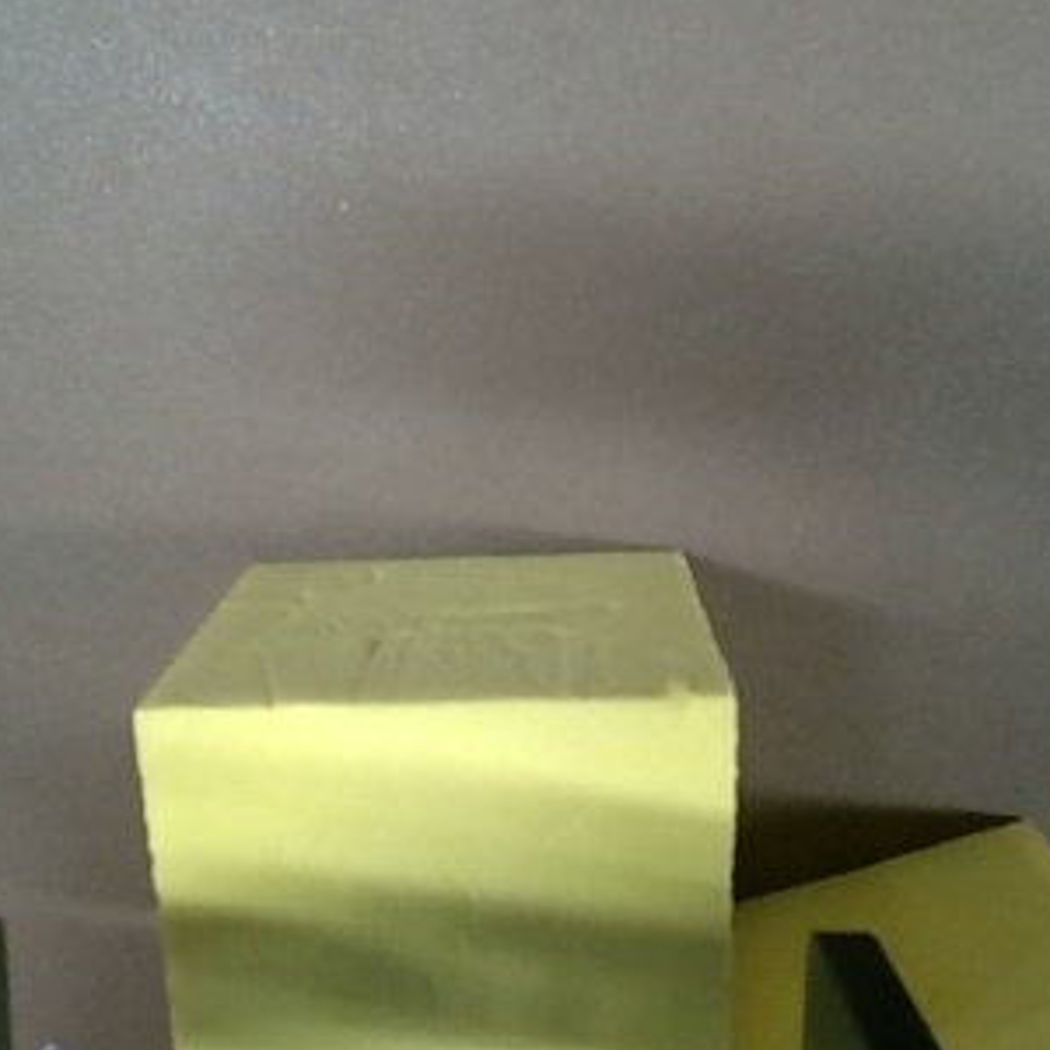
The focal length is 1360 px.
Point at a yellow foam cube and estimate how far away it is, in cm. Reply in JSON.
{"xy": [439, 778], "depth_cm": 14.6}
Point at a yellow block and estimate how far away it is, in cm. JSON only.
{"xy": [1030, 999], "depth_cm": 16.8}
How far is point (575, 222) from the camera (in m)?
0.190
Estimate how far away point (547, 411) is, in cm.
19.6
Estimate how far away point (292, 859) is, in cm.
14.8
